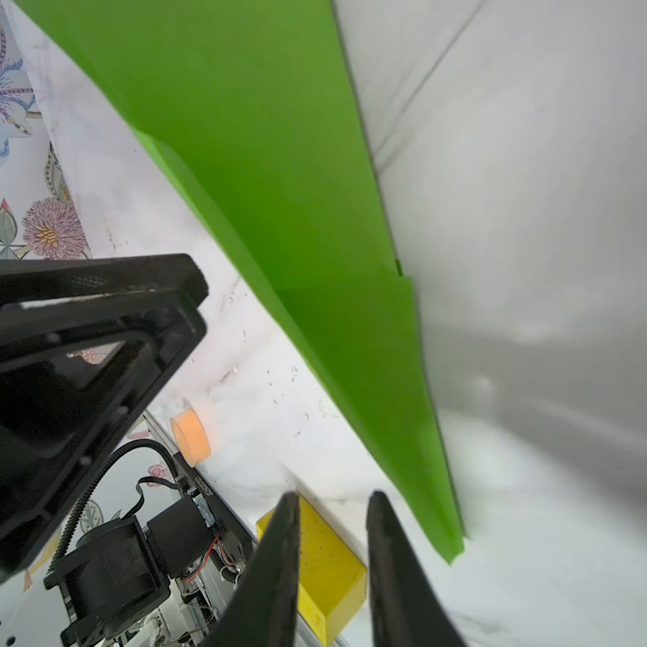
[request] What sign is the orange tape roll's horizontal offset from centre if rightward counts as positive, positive or negative?
A) negative
B) positive
[reply] A
[request] If the small yellow block near (329, 561) had been mistakenly moved to exactly where the orange tape roll is, which way would it need to go back in the image, left or right?
A) right
B) left
[reply] A
[request] If a sensor reports each object's distance from the lens in meters, which reading would be higher, the orange tape roll or the small yellow block near (329, 561)?
A) the small yellow block
B) the orange tape roll
[reply] B
[request] Suppose a person claims the orange tape roll is closer to the lens than the small yellow block near (329, 561). Is that person right or wrong?
A) right
B) wrong
[reply] B
